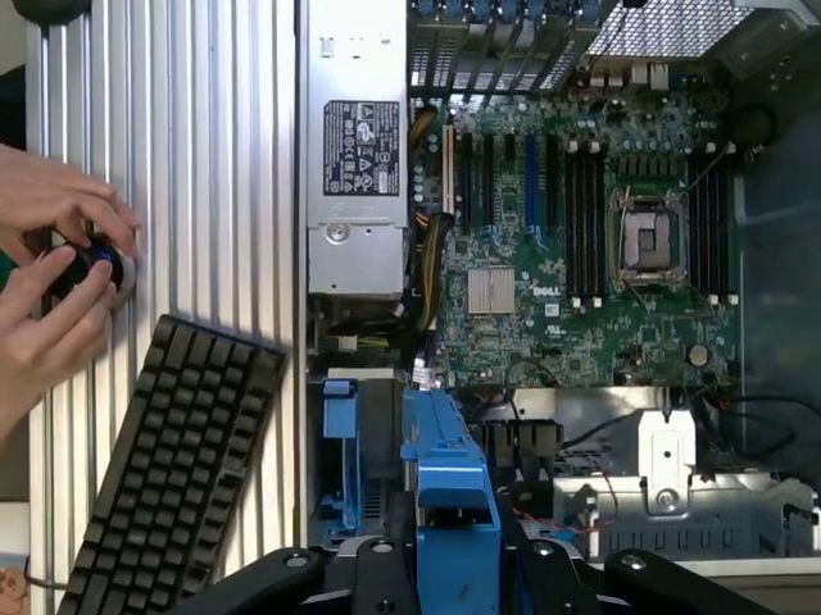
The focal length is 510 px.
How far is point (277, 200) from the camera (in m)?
0.492
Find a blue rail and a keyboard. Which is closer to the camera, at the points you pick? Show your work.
Blue rail: at (448, 514), depth: about 11.3 cm
Keyboard: at (175, 461), depth: about 45.2 cm
Comparison: 11.3 < 45.2
Closer to the camera: blue rail
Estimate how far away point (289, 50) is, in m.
0.496
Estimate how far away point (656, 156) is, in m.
0.492
